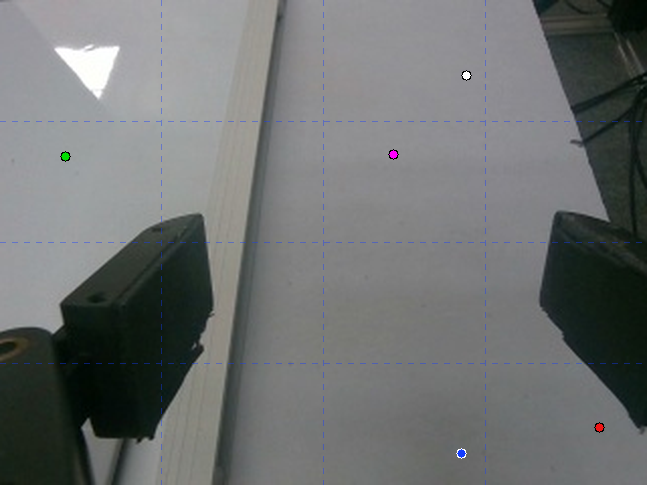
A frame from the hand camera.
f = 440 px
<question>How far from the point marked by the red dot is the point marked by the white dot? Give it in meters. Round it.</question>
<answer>0.16 m.</answer>
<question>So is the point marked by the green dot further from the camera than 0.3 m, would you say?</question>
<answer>No.</answer>
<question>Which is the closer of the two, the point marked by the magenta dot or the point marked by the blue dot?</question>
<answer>The point marked by the blue dot.</answer>
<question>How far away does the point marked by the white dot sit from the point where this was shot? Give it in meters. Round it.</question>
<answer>0.21 m.</answer>
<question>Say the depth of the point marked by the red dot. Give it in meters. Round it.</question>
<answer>0.13 m.</answer>
